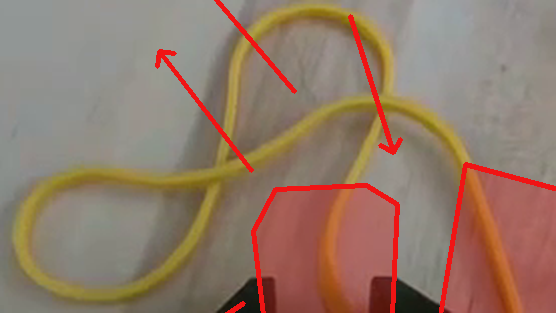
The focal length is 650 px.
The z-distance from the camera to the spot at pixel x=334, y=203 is 115 mm.
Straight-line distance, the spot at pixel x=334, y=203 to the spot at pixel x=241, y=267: 20 mm.
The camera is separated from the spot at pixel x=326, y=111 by 121 mm.
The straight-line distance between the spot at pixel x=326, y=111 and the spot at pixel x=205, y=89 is 23 mm.
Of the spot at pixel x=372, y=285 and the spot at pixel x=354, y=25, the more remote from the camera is the spot at pixel x=354, y=25.
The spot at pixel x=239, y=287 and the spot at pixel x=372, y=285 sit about 22 mm from each other.
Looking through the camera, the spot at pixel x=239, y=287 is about 108 mm away.
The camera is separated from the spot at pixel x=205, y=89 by 124 mm.
